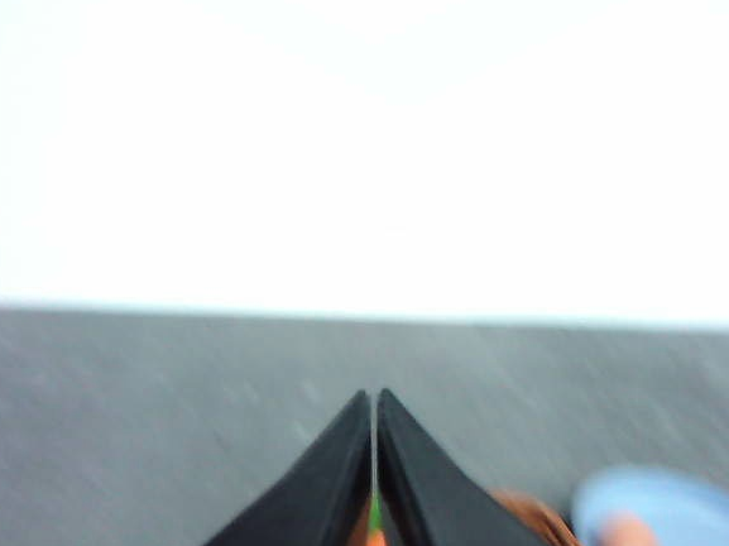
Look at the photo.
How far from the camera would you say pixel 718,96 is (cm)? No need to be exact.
84 cm
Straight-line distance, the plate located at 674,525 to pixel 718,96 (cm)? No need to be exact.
64 cm
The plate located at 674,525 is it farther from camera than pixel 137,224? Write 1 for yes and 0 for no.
0
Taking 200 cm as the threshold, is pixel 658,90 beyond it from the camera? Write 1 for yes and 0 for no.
0
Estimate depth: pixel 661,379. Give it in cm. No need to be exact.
78 cm
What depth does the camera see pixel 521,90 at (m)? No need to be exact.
0.77 m
